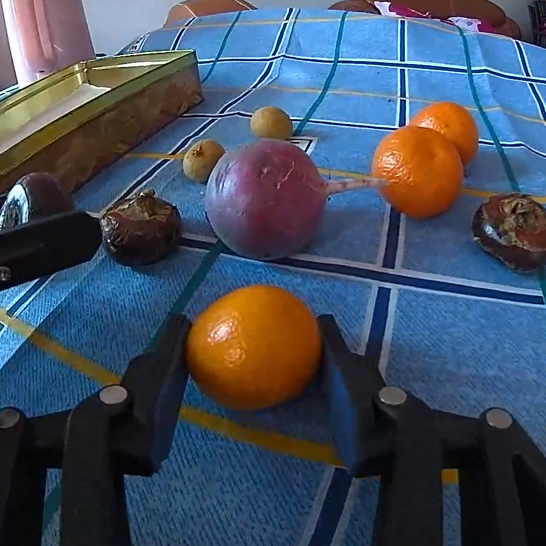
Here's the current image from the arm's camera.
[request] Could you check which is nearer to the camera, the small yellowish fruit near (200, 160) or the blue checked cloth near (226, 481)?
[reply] the blue checked cloth
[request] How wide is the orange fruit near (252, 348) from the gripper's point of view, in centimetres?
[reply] 3.8 centimetres
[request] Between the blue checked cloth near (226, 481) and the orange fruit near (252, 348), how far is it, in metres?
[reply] 0.043 metres
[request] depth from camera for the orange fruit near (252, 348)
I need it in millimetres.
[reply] 92 millimetres
